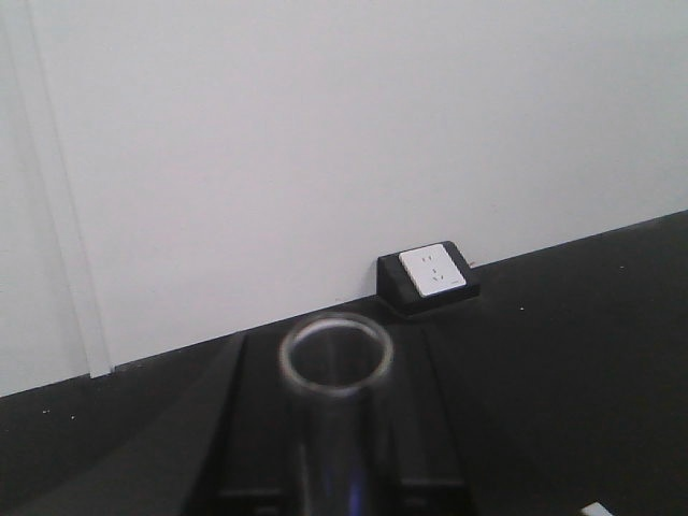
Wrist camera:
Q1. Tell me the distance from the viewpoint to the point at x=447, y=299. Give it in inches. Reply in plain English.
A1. From the lens, the point at x=447, y=299 is about 33.1 in away.

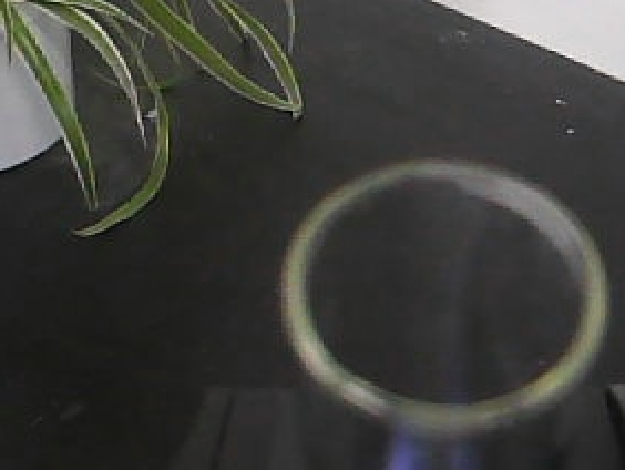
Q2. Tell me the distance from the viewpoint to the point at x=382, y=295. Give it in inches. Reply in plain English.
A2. From the lens, the point at x=382, y=295 is about 4.1 in away.

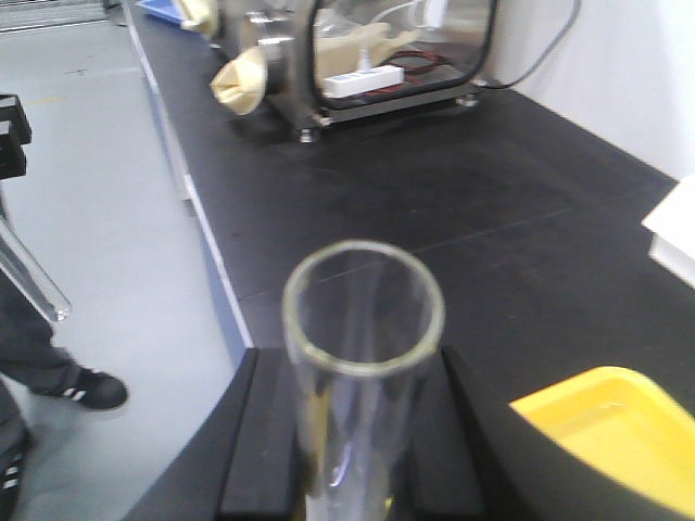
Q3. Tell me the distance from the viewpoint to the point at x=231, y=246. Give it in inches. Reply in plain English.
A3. From the lens, the point at x=231, y=246 is about 29.8 in away.

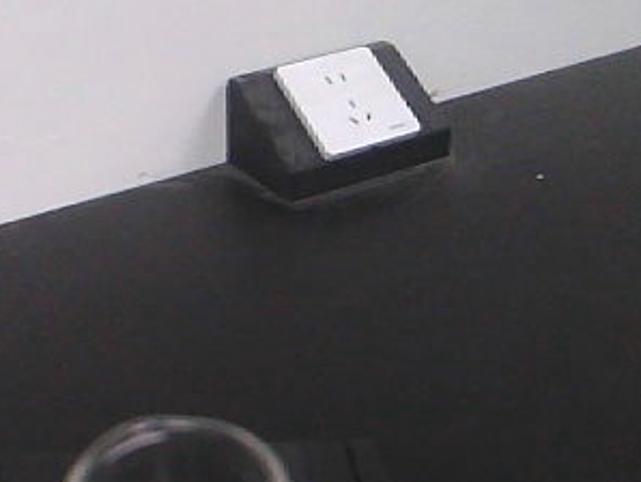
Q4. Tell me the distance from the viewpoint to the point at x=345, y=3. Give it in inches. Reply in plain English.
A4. From the lens, the point at x=345, y=3 is about 32.7 in away.

